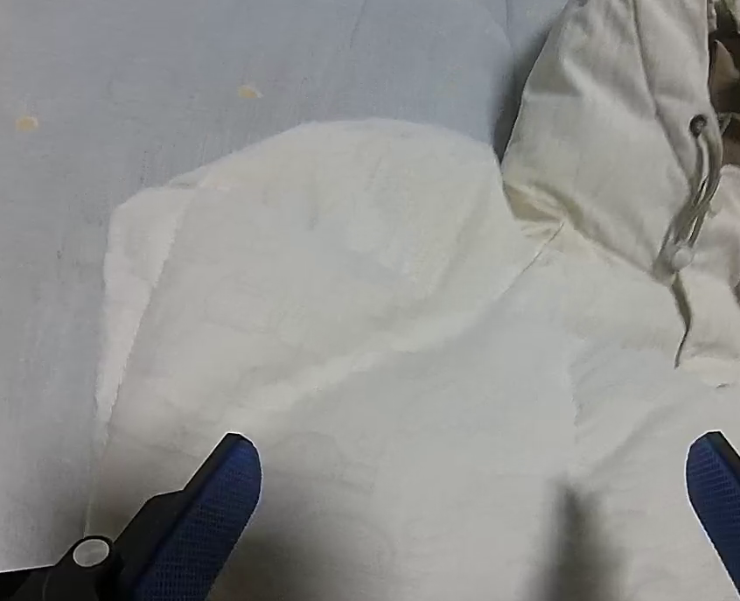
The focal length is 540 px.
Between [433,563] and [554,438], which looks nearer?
[433,563]

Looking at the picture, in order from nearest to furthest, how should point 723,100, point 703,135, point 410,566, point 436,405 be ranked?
point 410,566 < point 436,405 < point 703,135 < point 723,100

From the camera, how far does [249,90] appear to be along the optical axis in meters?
0.25

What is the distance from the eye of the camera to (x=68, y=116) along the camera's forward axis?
0.22 meters

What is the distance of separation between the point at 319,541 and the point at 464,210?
0.442ft

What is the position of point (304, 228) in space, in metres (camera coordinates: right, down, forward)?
(-0.023, -0.025, 0.186)

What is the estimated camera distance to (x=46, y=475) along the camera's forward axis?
0.497ft

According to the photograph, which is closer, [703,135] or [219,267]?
[219,267]

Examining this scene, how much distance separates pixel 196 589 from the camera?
0.08 m

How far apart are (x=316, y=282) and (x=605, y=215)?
142mm

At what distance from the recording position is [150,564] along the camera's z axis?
7.1 cm

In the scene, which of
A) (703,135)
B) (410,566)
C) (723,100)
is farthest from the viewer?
(723,100)

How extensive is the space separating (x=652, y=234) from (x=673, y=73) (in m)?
0.09

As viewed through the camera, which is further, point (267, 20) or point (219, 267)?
point (267, 20)

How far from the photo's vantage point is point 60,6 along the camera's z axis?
244 millimetres

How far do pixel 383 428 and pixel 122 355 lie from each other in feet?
0.28

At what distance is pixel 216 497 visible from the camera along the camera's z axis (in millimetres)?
95

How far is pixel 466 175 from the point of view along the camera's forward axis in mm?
217

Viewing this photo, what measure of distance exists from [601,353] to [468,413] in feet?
0.23

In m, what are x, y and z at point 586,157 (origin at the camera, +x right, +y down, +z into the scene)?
(0.101, -0.069, 0.233)

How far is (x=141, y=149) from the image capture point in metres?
0.22

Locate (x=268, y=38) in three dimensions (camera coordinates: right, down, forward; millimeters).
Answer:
(-62, -144, 272)

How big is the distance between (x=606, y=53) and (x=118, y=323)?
9.81 inches
